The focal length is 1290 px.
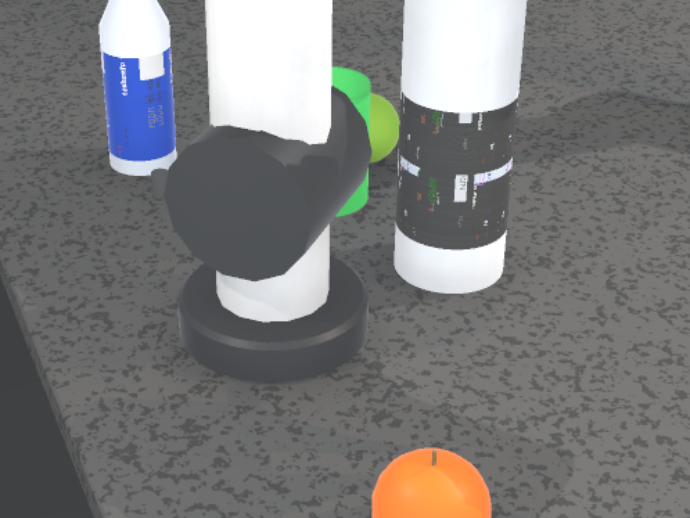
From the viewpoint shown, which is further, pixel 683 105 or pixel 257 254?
pixel 683 105

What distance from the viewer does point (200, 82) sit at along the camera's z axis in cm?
136.4

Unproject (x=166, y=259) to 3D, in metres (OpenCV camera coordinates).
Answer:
(-0.146, 0.001, 1.052)

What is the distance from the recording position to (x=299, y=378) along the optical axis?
908 mm

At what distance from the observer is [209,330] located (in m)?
0.905

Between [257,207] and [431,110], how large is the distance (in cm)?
17.1

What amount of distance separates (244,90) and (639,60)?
72.7cm

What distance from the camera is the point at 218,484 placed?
819 millimetres

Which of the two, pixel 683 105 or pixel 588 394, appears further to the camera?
pixel 683 105

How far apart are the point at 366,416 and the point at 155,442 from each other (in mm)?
143

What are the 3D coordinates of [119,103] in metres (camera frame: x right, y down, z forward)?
(-0.201, -0.139, 1.144)

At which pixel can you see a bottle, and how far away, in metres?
(459, 100), 0.930 metres

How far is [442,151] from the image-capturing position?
0.953m

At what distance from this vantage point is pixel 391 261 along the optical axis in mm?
1056

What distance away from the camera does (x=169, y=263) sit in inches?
41.20

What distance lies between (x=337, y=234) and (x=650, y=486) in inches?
14.56

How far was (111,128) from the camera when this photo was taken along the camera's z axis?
3.823ft
